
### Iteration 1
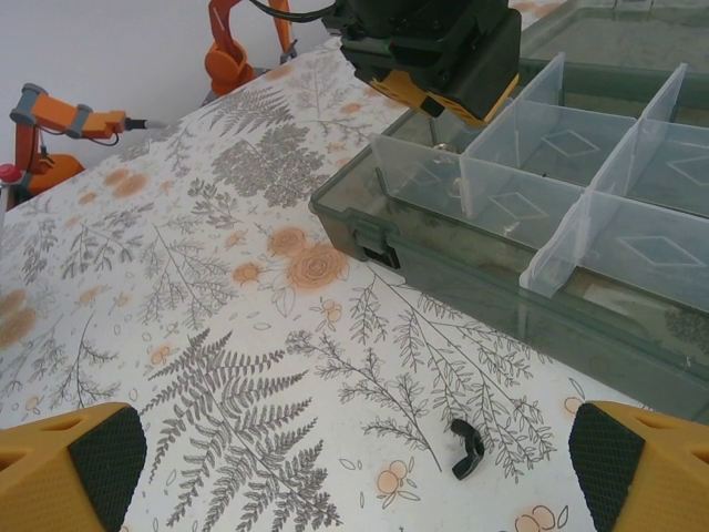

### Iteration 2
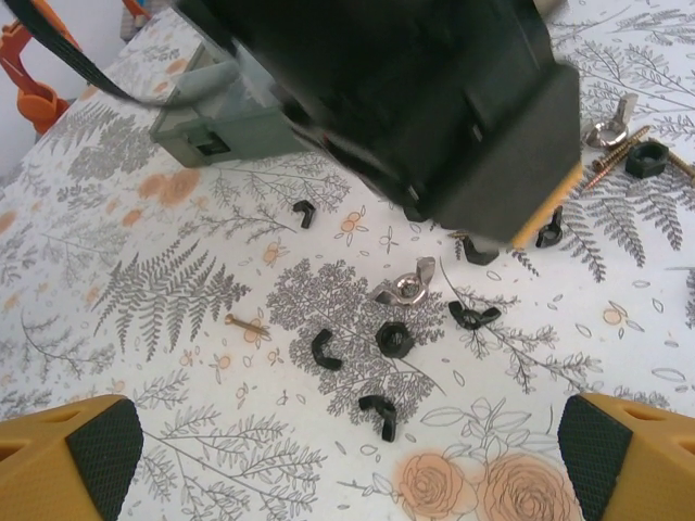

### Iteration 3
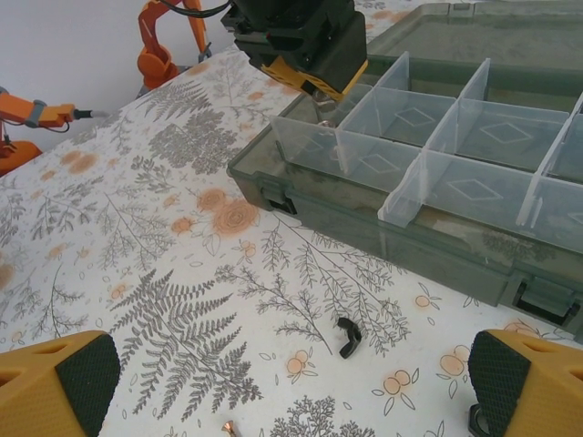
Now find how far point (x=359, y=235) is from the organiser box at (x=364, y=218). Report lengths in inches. 0.9 inches
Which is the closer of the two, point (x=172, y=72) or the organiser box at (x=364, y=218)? the organiser box at (x=364, y=218)
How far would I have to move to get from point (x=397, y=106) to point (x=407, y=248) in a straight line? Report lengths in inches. 5.7 inches
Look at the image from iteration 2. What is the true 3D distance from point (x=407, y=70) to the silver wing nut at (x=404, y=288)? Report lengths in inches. 6.4 inches
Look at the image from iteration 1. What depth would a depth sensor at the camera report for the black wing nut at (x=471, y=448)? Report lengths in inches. 7.8 inches
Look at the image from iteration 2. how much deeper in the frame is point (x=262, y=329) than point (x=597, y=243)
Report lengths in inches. 2.2 inches
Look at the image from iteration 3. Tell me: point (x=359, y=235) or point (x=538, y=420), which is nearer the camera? point (x=538, y=420)
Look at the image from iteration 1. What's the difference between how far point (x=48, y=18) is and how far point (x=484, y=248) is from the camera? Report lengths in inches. 8.7 inches
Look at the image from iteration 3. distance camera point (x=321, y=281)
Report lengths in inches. 10.6 inches
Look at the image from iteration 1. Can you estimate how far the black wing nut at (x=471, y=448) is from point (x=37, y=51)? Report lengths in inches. 24.8 inches
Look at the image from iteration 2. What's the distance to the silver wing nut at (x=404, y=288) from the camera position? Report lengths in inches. 9.9 inches
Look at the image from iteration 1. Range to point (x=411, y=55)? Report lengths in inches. 8.8 inches
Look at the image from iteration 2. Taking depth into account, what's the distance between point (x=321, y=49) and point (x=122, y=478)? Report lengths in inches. 4.2 inches
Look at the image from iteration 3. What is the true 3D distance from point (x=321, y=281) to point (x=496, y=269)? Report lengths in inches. 4.7 inches
